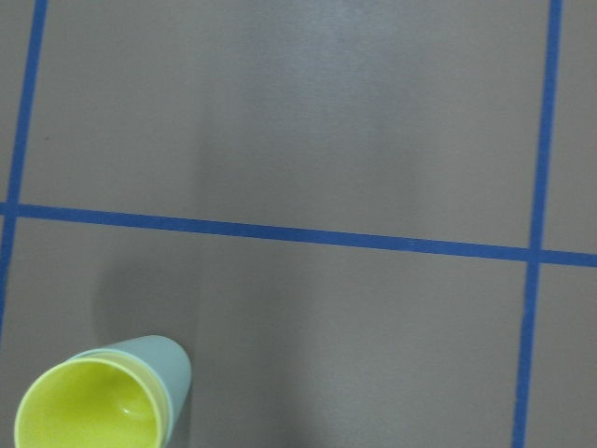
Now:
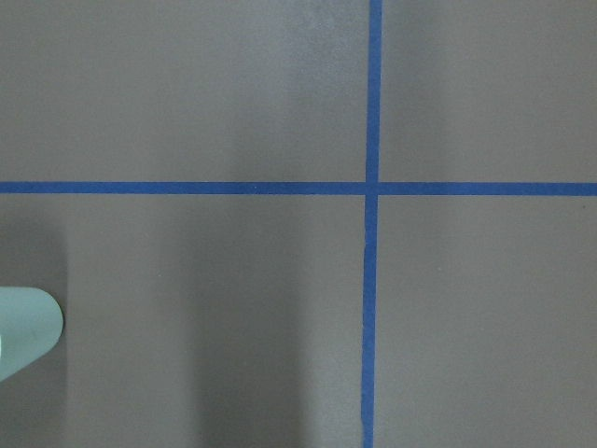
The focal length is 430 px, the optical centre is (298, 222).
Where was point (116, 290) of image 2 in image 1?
[250, 343]
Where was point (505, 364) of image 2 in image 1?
out of view
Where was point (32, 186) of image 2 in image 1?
[163, 222]
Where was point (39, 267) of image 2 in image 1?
[165, 312]
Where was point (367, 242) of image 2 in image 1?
[525, 311]
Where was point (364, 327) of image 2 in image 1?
[517, 400]
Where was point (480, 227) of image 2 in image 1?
out of view
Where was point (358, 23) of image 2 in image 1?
[531, 81]
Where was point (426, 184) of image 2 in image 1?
[591, 255]
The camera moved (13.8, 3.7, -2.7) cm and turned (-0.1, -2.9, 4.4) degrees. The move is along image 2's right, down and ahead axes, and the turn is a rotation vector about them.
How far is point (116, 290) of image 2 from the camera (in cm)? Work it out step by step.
Same point in image 1: (250, 343)
Lens distortion: small
Without the rotation = (250, 343) rotated by (0.1, 2.9, -4.4) degrees = (281, 344)
Disparity in x = 281 - 116 = 165 px
Pixels from centre = 281 - 298 = -17 px
Depth = (focal length · move right - pixels from centre · move ahead) / disparity = (430 · 13.8 - (-17) · (-2.7)) / 165 = (5934 - 45.9) / 165 = 5888.1 / 165 = 35.7 cm
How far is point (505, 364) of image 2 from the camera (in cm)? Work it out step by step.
Same point in image 1: out of view, so can't triangulate
Depth ≈ 33.1 cm
